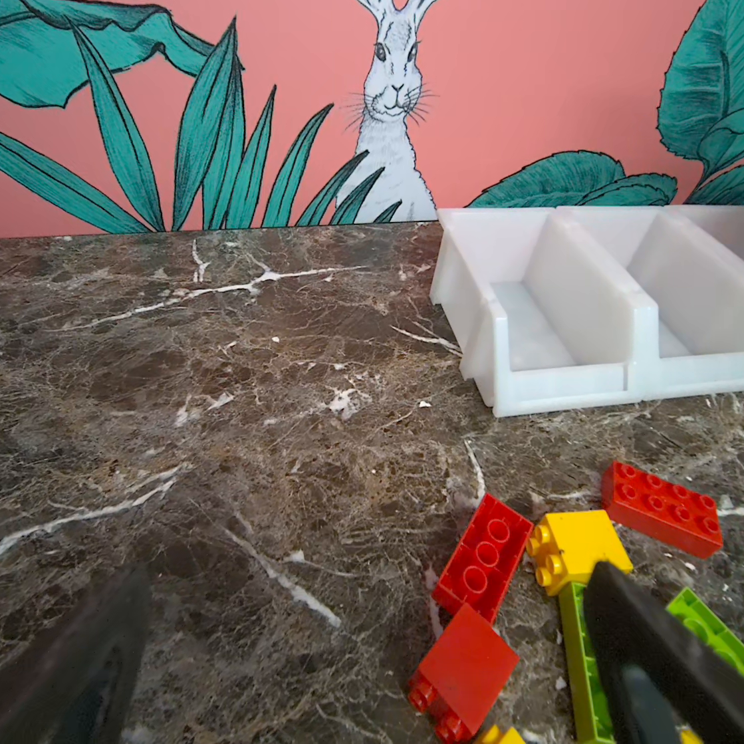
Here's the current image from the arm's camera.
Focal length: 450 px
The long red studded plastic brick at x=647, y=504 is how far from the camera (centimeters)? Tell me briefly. The long red studded plastic brick at x=647, y=504 is at a depth of 28.8 cm.
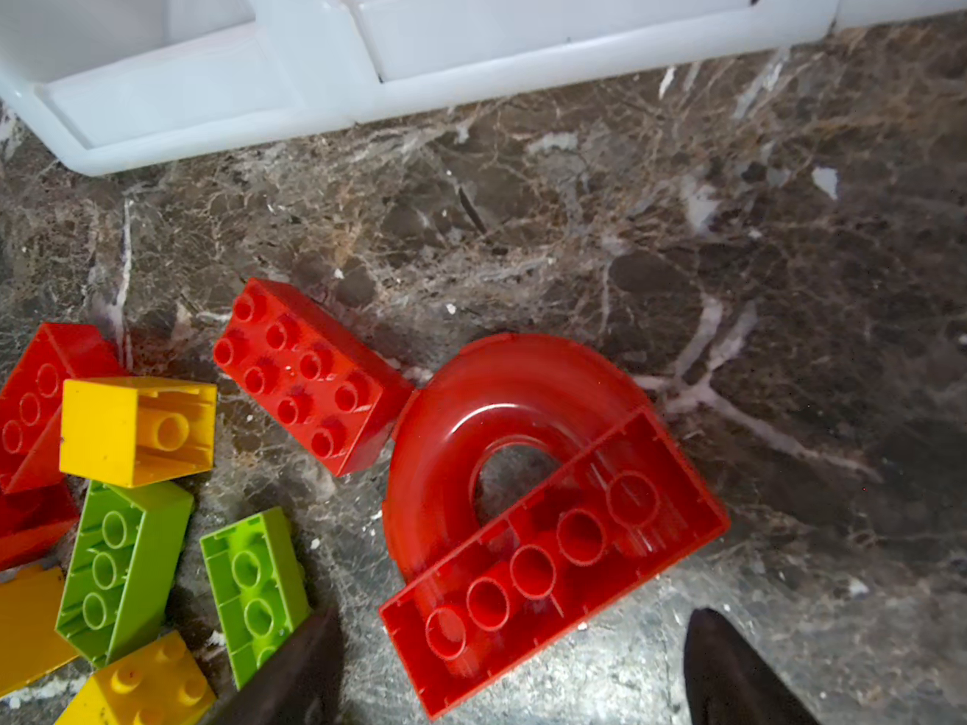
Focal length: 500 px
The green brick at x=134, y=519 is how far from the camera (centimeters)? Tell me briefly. The green brick at x=134, y=519 is at a depth of 18.5 cm.
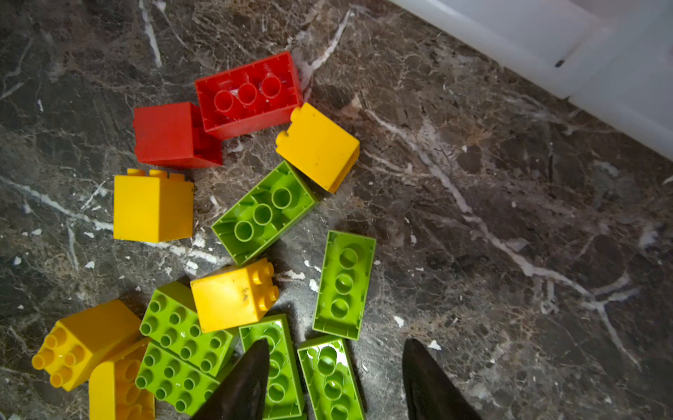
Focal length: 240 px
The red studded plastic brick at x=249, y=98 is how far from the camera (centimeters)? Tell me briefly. The red studded plastic brick at x=249, y=98 is at a depth of 15.4 cm.
